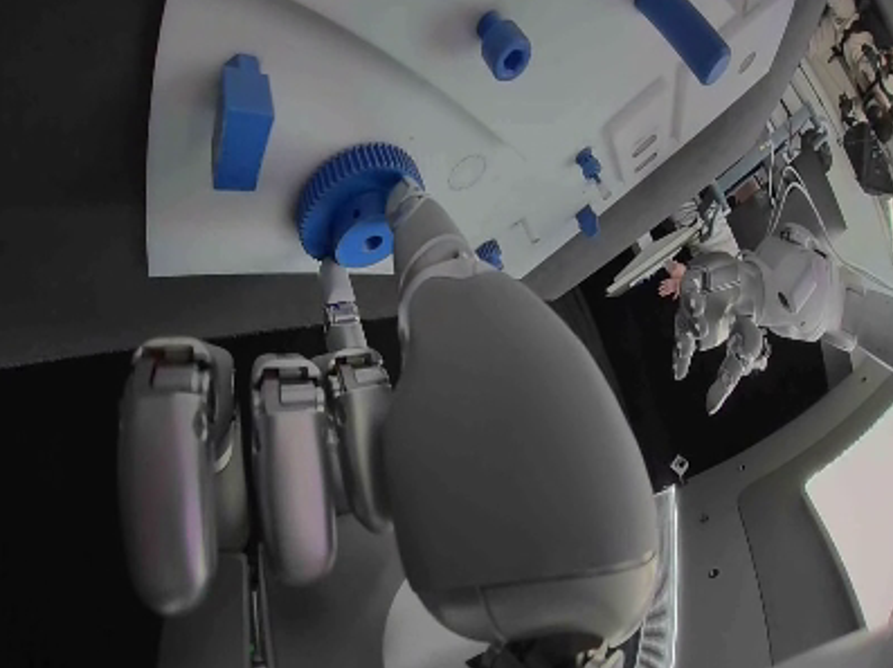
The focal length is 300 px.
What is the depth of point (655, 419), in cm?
230.8
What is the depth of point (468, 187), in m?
0.17
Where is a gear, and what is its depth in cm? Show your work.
Location: (347, 210)
Edge pixels: (327, 260), (384, 145)
Span in the image = √((384 − 327)² + (260 − 145)²) = 128 px
Real span ≈ 4.9 cm
Depth = focal length × real span ÷ span in the image = 300 × 4.9 ÷ 128 = 11.5 cm
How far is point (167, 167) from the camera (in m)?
0.08
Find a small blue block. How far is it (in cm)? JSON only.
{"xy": [241, 124], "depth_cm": 5.7}
